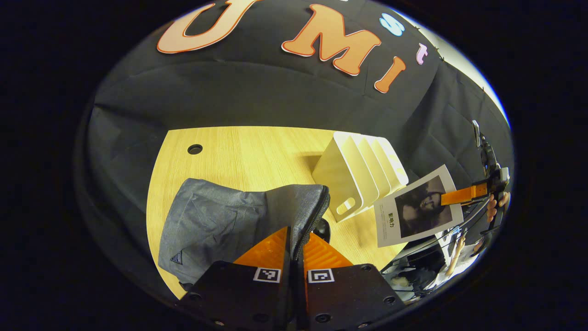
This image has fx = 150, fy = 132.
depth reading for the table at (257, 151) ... 54.8 cm.
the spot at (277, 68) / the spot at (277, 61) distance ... 3.1 cm.
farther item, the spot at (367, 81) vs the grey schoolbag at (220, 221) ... The spot at (367, 81).
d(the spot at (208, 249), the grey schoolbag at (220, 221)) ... 9.0 cm.
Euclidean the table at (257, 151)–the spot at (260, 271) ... 52.1 cm.
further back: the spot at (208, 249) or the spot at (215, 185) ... The spot at (215, 185).
